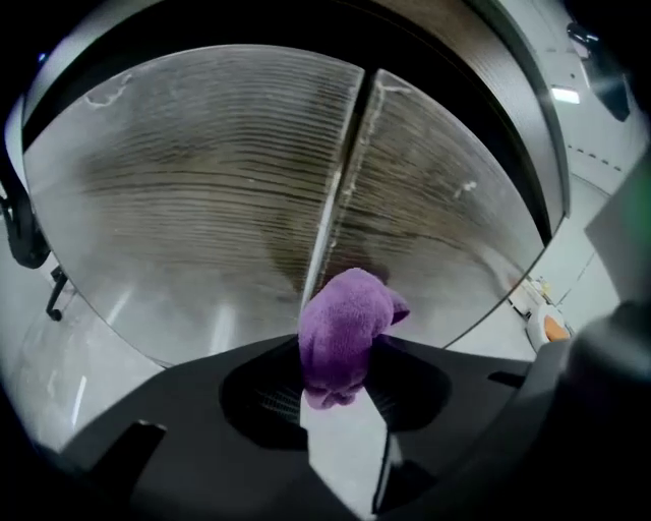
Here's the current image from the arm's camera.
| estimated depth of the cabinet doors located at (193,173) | 5.0 centimetres. |
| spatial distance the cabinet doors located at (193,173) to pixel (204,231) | 3.0 centimetres. |
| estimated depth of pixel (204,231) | 6.7 centimetres. |
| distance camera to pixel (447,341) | 27.3 centimetres. |
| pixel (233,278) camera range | 8.9 centimetres. |
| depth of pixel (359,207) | 7.3 centimetres. |
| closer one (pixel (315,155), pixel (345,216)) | Pixel (315,155). |
